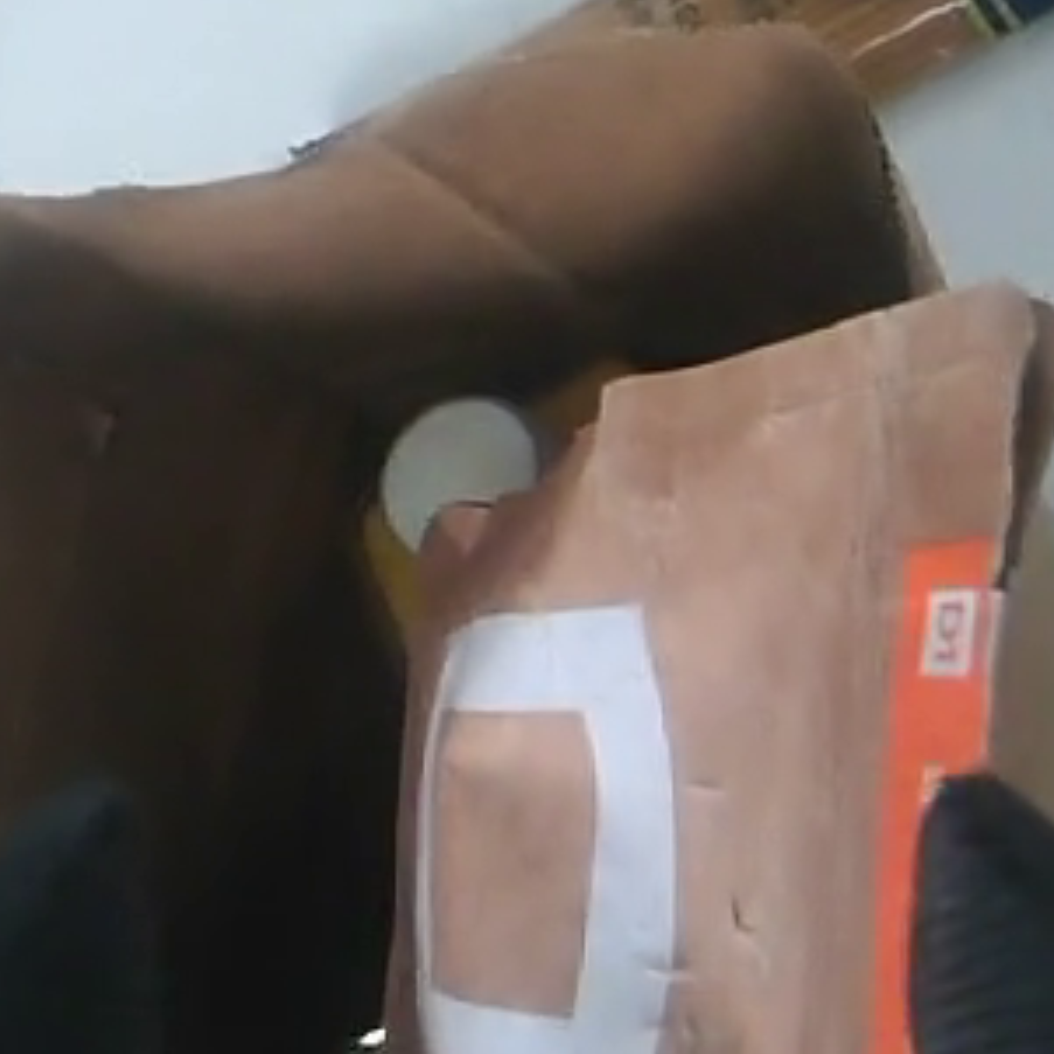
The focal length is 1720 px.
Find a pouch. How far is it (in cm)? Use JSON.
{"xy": [740, 982], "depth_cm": 20.5}
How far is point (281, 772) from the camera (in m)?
0.409
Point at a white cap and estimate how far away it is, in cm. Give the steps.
Location: (449, 463)
Edge pixels: (380, 504), (527, 421)
Span in pixels = sqrt((527 - 380)^2 + (504 - 421)^2) = 169 px
Physical span: about 3.6 cm
Distance = focal length * physical span / span in pixels = 1720 * 3.6 / 169 = 36.6 cm
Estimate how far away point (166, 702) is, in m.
0.377
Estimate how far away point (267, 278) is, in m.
0.339
